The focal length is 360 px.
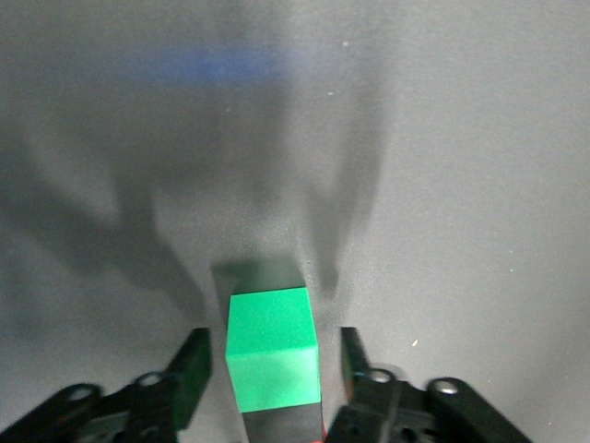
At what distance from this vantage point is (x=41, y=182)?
5.00 inches

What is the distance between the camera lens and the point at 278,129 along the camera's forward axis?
12.9 centimetres

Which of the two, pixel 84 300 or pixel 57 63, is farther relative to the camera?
pixel 84 300

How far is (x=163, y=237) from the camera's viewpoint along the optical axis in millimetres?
145

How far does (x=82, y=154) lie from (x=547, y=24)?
6.59 inches

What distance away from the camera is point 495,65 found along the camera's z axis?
0.128 metres

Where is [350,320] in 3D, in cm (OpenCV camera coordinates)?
(2.7, 4.9, 18.5)

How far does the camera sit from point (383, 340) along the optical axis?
19.7 centimetres

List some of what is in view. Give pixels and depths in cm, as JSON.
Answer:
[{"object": "green cube", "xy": [271, 345], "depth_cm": 13.6}, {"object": "black cube", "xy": [281, 428], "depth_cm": 17.4}]

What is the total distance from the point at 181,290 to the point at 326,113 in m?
0.099

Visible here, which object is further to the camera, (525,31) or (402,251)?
(402,251)

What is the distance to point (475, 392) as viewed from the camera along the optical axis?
0.341 feet

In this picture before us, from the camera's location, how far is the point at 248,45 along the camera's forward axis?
0.114m

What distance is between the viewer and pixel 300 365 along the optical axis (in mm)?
138

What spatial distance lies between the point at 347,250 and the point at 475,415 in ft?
0.270

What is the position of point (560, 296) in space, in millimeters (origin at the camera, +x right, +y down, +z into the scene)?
(146, 40, 198)

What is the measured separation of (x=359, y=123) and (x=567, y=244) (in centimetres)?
13.0

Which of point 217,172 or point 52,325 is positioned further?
point 52,325
